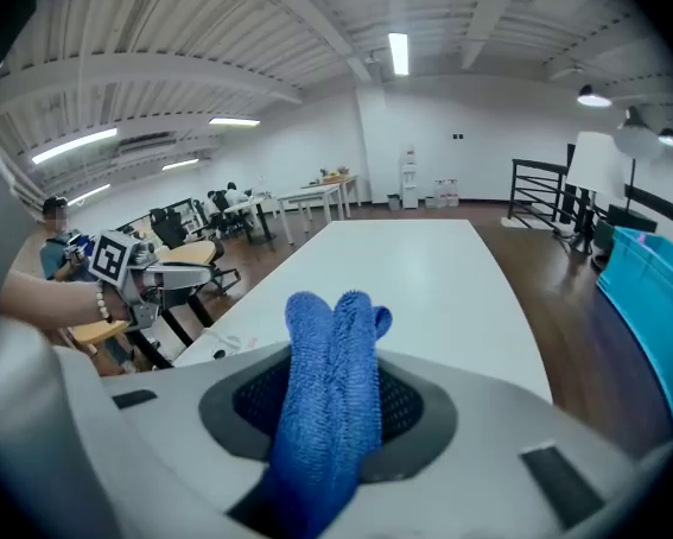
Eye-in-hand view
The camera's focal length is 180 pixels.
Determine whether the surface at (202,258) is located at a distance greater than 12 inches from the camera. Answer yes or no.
yes
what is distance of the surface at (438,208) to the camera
307 centimeters
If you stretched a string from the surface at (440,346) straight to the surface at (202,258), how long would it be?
101 centimeters
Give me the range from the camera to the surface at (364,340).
8 centimeters
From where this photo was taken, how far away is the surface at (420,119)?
247 centimeters
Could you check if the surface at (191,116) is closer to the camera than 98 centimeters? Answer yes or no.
no
